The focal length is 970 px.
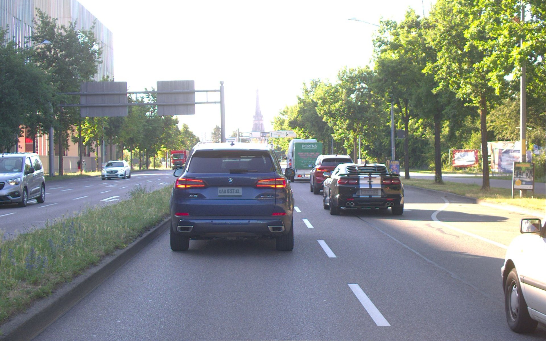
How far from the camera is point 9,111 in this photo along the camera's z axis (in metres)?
63.9

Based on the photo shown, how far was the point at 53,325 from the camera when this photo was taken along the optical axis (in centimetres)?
870

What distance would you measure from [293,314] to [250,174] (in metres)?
4.93

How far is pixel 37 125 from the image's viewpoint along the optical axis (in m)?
76.0

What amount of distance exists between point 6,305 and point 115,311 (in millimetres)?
1619

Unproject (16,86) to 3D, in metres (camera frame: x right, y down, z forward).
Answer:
(-16.64, -5.24, 63.62)

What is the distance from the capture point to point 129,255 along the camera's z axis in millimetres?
13616

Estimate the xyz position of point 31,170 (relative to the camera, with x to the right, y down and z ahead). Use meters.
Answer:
(-7.98, 0.12, 32.46)

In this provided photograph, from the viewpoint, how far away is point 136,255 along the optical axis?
14309mm

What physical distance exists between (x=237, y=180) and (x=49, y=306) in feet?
18.5

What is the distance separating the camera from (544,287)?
7.65 meters

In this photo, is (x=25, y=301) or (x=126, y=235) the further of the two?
(x=126, y=235)

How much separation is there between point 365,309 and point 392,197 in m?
14.2

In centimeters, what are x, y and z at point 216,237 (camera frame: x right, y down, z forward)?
(-80, 104, 1440)

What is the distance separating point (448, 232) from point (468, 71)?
16543 mm

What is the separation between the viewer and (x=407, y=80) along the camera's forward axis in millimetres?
47234

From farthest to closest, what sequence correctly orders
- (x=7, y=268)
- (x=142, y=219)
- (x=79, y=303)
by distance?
(x=142, y=219) > (x=7, y=268) > (x=79, y=303)

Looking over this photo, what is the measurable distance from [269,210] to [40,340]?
21.5ft

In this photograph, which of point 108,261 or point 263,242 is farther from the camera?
point 263,242

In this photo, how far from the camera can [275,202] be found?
1436cm

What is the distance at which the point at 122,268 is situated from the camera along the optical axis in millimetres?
12899

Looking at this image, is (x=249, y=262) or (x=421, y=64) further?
(x=421, y=64)

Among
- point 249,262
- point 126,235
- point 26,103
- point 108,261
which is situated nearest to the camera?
point 108,261
